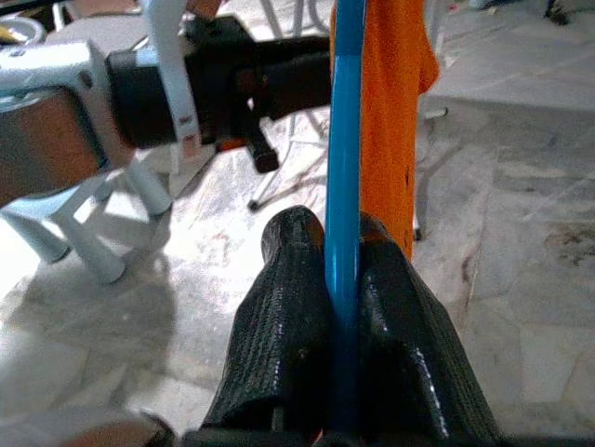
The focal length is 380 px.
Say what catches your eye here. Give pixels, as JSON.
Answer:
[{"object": "blue hanger", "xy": [342, 186]}]

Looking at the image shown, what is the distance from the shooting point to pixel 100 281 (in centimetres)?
103.2

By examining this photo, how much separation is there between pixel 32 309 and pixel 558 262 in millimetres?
1373

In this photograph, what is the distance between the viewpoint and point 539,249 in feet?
3.17

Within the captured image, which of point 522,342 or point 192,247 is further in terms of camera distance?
point 192,247

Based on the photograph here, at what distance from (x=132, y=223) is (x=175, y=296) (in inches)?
12.83

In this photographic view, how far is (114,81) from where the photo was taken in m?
0.17

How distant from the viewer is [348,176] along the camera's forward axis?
0.251 ft

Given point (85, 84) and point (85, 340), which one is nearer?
point (85, 84)

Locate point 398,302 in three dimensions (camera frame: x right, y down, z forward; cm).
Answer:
(1.7, 1.4, 6.2)

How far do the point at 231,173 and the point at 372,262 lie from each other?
1.23m

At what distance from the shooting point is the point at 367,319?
6.2 centimetres

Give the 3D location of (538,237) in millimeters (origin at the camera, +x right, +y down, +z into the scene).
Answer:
(631, 46, 988)

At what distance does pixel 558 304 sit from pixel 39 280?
1355 mm

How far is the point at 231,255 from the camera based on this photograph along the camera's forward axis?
1057mm

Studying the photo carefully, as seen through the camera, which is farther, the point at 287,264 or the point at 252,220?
the point at 252,220

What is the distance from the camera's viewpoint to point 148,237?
44.50 inches

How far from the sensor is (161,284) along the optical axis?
1.02 meters
